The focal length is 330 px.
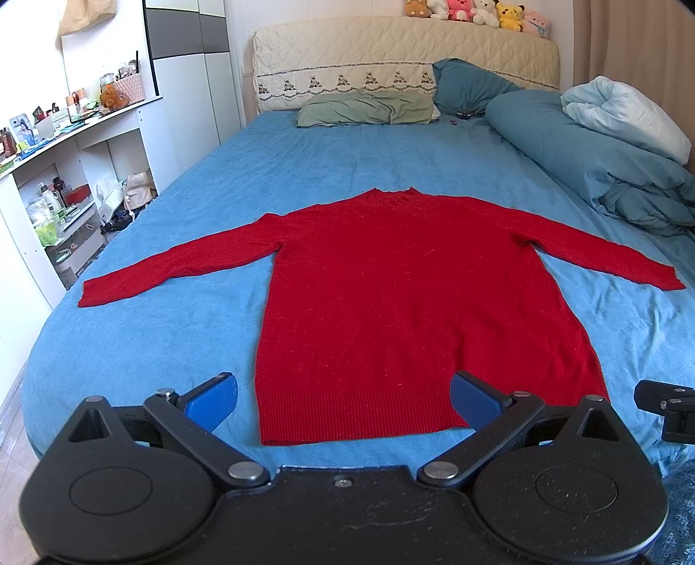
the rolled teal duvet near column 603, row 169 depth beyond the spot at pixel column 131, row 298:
0.106 m
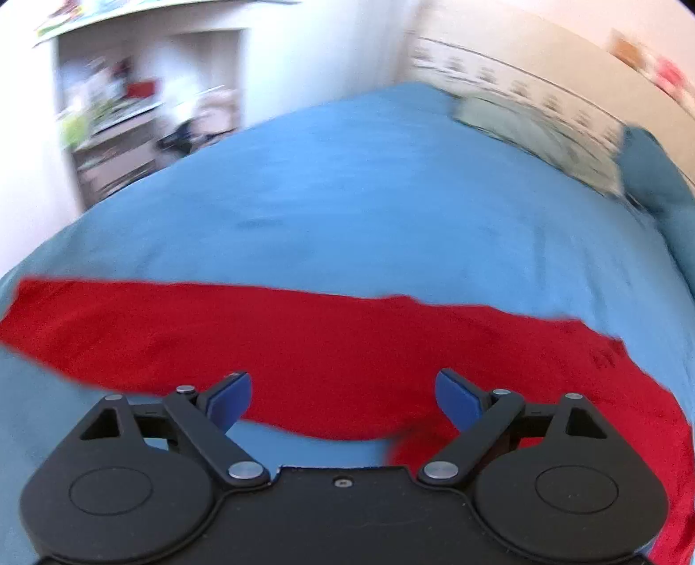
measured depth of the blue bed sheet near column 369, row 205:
0.452 m
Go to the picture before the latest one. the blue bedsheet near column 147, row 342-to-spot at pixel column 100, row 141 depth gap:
0.541 m
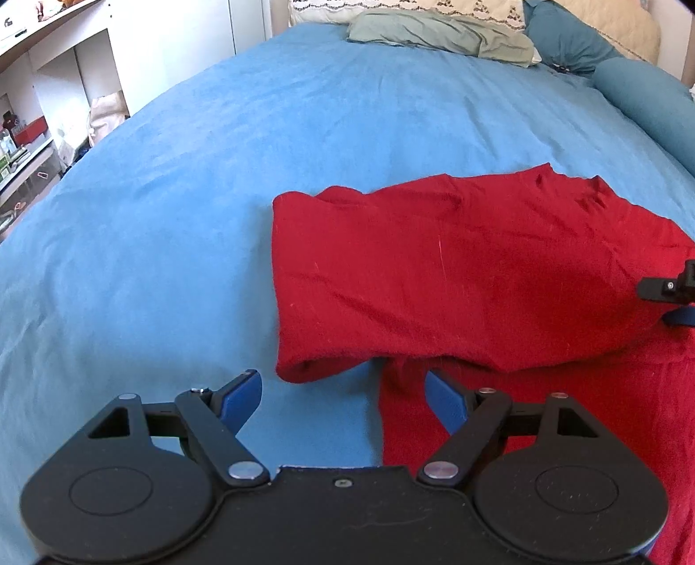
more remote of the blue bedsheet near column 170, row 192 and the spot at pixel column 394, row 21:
The spot at pixel column 394, row 21
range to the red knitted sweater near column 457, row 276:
0.203 m
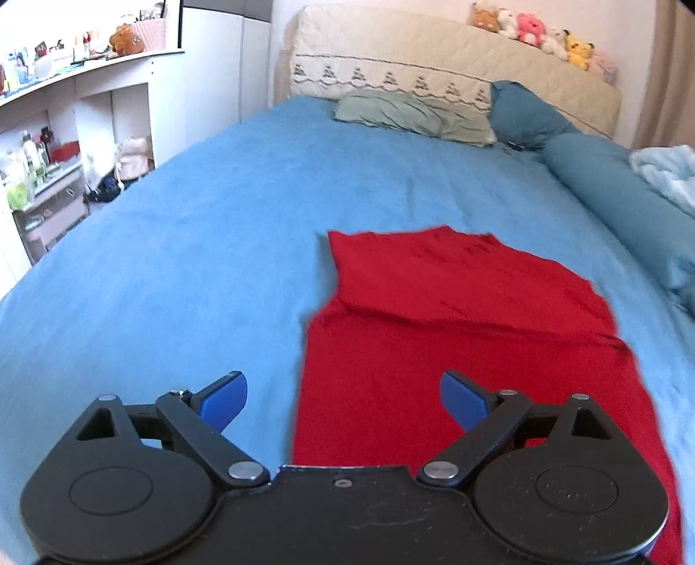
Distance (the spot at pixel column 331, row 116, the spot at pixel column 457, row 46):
0.768 m
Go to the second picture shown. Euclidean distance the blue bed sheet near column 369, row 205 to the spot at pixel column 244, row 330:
0.262 m
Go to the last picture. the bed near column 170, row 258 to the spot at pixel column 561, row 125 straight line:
1.656 m
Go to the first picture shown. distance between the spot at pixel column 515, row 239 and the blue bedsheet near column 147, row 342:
0.652 m
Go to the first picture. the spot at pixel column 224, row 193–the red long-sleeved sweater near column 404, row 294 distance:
0.583 m
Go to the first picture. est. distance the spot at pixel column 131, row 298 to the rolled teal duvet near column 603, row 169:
1.054 m
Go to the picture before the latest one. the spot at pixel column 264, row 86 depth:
0.491 m
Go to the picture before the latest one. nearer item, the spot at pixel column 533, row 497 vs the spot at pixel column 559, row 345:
The spot at pixel column 533, row 497
